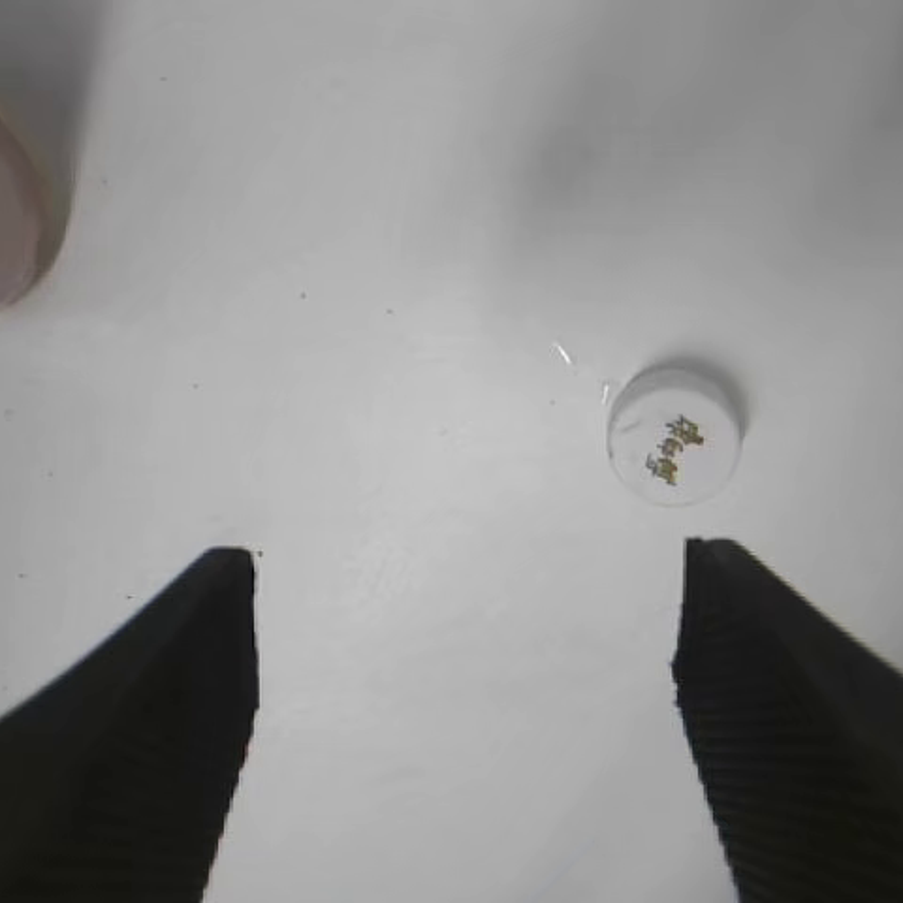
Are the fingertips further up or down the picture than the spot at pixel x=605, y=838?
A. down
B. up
B. up
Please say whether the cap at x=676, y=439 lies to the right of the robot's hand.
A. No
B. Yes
B. Yes
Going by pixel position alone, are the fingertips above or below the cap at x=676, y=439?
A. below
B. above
A. below
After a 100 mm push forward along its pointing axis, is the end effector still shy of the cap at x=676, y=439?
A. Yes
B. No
B. No
